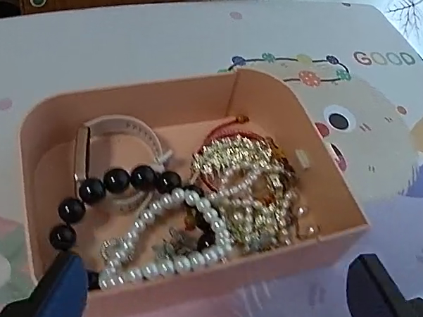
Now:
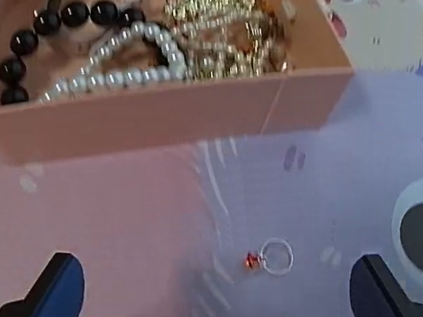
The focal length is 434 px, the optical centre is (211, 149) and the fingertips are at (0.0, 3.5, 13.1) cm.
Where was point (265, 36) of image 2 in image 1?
[284, 188]
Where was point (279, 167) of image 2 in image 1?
[305, 303]
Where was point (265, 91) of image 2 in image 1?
[298, 254]
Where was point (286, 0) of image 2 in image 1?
[299, 150]
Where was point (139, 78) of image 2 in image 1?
[195, 263]
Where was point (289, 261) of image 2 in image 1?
out of view
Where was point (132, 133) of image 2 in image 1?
[185, 295]
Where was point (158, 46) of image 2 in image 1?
[199, 211]
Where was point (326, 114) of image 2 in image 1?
[340, 254]
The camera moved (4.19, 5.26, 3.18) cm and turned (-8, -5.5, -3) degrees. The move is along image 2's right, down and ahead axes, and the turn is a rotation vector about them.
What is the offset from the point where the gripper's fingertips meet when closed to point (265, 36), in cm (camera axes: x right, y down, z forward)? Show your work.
In image 1: (284, 188)
Lens distortion: small
With the camera's turn undone = (284, 188) rotated by (8, 5.5, 3) degrees = (327, 132)
Disparity in y = 132 − 36 = 96 px
Pixels from centre = 132 − 149 = -17 px
Depth = (focal length × move down − pixels from centre × move ahead) ÷ disparity = (434 × 5.26 − (-17) × 3.18) ÷ 96 = (2282.84 − (-54.06)) ÷ 96 = 2336.9 ÷ 96 = 24.3 cm
Right of the camera ≈ 3.1 cm
Down from the camera ≈ -6.5 cm
Offset = (right, down, depth) − fingertips = (3.1, -6.5, 24.3) − (0.0, 3.5, 13.1) = (3.1, -10.0, 11.2) cm
Is that point where the fingertips would close? no
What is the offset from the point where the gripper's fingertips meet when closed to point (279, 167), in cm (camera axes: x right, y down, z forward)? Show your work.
In image 1: (305, 303)
Lens distortion: too large to triangulate
Depth ≈ 21.7 cm
Right of the camera = (x − centre x) × depth ÷ focal length = (279 − 211) × 21.7 ÷ 434 = 3.4 cm
Down from the camera = (y − centre y) × depth ÷ focal length = (167 − 149) × 21.7 ÷ 434 = 0.9 cm
Offset = (right, down, depth) − fingertips = (3.4, 0.9, 21.7) − (0.0, 3.5, 13.1) = (3.4, -2.6, 8.6) cm
Is that point where the fingertips would close? no
